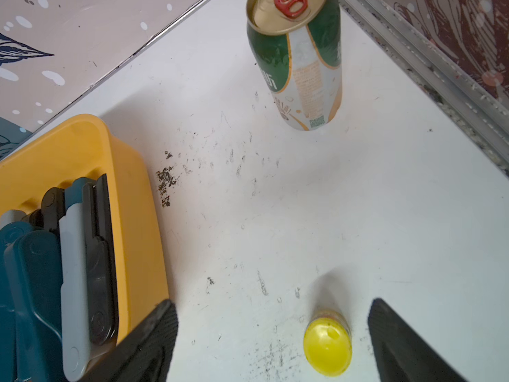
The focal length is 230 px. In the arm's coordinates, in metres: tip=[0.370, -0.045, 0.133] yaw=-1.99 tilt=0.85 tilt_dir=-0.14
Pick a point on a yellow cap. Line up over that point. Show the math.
Yellow cap: pixel (327, 344)
Going straight down, the gripper lands at: (315, 288)
Offset right in the image ≈ 0.011 m
Offset up in the image ≈ -0.030 m
Image right, in the arm's axes = (cos(yaw), sin(yaw)) = (cos(-1.99), sin(-1.99)) = (-0.407, -0.913)
Image up, in the arm's axes = (-sin(yaw), cos(yaw)) = (0.913, -0.407)
Move = offset right · image right + offset up · image up = 0.011 · (-0.407, -0.913) + (-0.030) · (0.913, -0.407) = (-0.032, 0.002) m
New position = tip + move = (0.370, -0.045) + (-0.032, 0.002) = (0.338, -0.043) m
Length of the move = √((-0.032)² + 0.002²) = 0.032 m
Lined up before the move (within 0.02 m)? 0.032 ≥ 0.02, so no
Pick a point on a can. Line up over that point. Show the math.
Can: pixel (293, 10)
Going straight down, the gripper lands at: (315, 288)
Offset right in the image ≈ 0.013 m (as if seen from straight overhead; perspective puts the point's pixel left of the landing spot)
Offset up in the image ≈ 0.156 m
Image right, in the arm's axes = (cos(yaw), sin(yaw)) = (cos(-1.99), sin(-1.99)) = (-0.407, -0.913)
Image up, in the arm's axes = (-sin(yaw), cos(yaw)) = (0.913, -0.407)
Move = offset right · image right + offset up · image up = 0.013 · (-0.407, -0.913) + 0.156 · (0.913, -0.407) = (0.137, -0.075) m
New position = tip + move = (0.370, -0.045) + (0.137, -0.075) = (0.507, -0.120) m
Length of the move = √(0.137² + (-0.075)²) = 0.156 m
Lined up before the move (within 0.02 m)? 0.156 ≥ 0.02, so no
